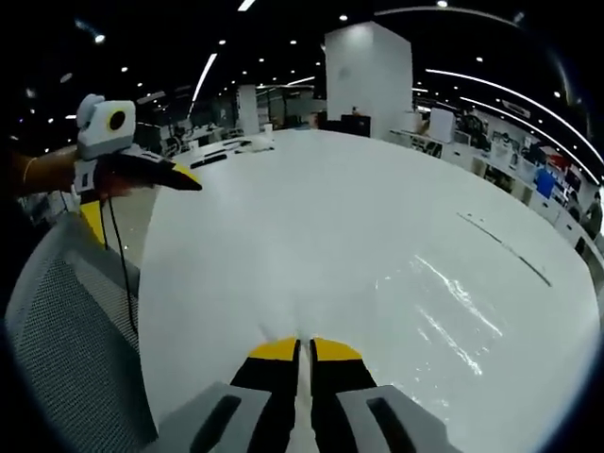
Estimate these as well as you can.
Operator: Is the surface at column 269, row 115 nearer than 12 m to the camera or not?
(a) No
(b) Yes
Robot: (b)
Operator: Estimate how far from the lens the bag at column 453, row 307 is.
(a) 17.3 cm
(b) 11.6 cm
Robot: (a)
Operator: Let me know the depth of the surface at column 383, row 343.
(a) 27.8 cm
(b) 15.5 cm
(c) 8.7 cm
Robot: (b)
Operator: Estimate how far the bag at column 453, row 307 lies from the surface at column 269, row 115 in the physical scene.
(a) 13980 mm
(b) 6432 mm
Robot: (b)
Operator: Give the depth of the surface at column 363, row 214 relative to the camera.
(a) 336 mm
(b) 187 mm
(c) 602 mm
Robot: (a)
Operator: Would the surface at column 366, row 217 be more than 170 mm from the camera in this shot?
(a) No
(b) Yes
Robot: (b)
